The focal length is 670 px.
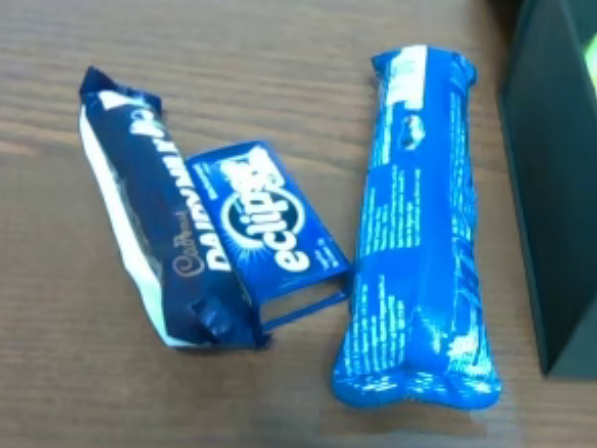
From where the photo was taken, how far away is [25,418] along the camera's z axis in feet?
0.75

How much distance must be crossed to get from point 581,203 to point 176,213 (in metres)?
0.15

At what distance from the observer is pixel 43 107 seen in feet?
1.10

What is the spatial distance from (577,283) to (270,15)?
0.26 metres

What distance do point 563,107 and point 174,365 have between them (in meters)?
0.18

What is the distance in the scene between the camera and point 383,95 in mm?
301

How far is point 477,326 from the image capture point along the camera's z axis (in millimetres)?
220

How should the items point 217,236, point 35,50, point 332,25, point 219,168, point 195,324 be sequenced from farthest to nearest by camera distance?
point 332,25 → point 35,50 → point 219,168 → point 217,236 → point 195,324

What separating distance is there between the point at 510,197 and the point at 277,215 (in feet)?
0.38

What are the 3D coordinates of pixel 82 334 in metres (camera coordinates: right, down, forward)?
(-0.075, 0.040, 0.252)

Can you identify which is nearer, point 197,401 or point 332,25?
point 197,401

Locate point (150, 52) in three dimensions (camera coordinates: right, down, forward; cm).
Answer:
(-7.4, -8.7, 37.0)

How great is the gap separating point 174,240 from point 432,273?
9.2 centimetres

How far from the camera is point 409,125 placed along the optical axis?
0.27 metres

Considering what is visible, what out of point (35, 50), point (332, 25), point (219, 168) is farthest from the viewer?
point (332, 25)

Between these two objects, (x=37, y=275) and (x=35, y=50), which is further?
(x=35, y=50)

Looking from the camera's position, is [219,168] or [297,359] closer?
[297,359]

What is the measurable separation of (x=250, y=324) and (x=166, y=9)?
23.2cm

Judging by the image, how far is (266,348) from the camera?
0.25 meters

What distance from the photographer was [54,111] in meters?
0.33

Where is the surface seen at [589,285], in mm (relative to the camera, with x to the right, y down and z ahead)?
(97, 20, 209)

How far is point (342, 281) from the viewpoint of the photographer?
26.4 cm

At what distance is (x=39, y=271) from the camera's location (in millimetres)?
271
